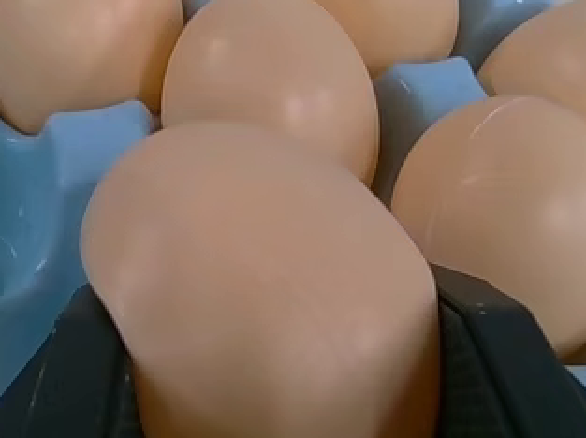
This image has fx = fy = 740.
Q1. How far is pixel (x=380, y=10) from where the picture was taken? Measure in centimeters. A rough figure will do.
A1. Looking through the camera, pixel (x=380, y=10) is about 16 cm away.

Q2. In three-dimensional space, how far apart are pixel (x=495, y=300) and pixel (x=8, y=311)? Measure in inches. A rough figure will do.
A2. Pixel (x=8, y=311) lies at a distance from pixel (x=495, y=300) of about 3 in.

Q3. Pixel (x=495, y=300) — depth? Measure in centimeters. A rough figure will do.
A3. Pixel (x=495, y=300) lies at roughly 8 cm from the camera.

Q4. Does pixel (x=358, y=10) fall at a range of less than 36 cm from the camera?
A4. yes

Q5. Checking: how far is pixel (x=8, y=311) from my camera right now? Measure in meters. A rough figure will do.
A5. The camera sees pixel (x=8, y=311) at a depth of 0.11 m.

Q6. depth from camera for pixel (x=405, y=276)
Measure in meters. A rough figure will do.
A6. The depth of pixel (x=405, y=276) is 0.08 m.

